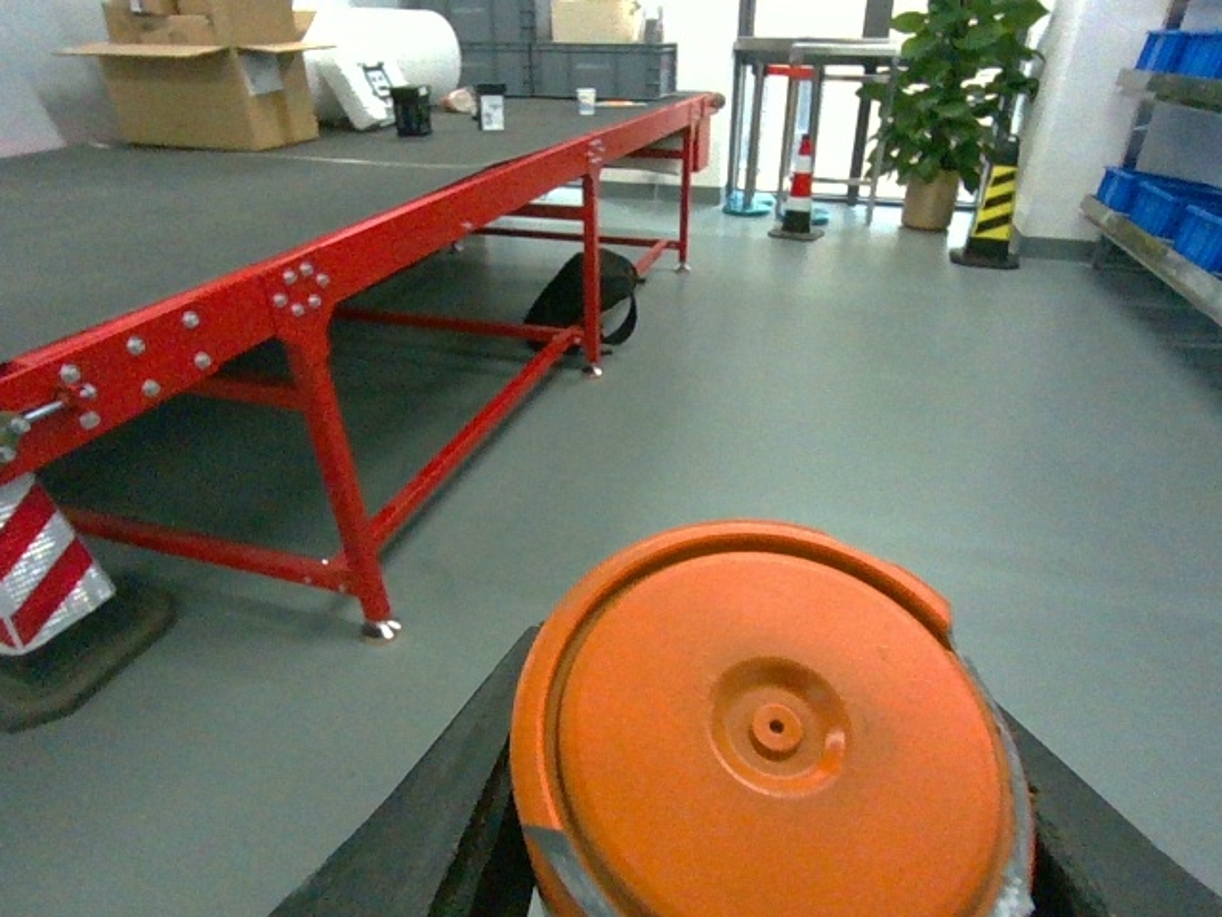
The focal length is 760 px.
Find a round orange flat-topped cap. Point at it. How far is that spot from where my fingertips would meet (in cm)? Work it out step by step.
Where the fingertips would meet: pixel (688, 643), depth ≈ 10.1 cm
Round orange flat-topped cap: pixel (766, 740), depth ≈ 6.6 cm
Ahead = object depth - fingertip depth = 6.6 - 10.1 = -3.5 cm
Right of the fingertips ≈ 0.4 cm
Down from the fingertips ≈ 0.1 cm
Straight-line distance = sqrt(ahead^2 + right^2 + down^2) = sqrt((-3.5)^2 + 0.4^2 + 0.1^2) = 3.5 cm
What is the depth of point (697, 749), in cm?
6.6
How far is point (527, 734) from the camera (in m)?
0.06
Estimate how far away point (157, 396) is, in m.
0.94
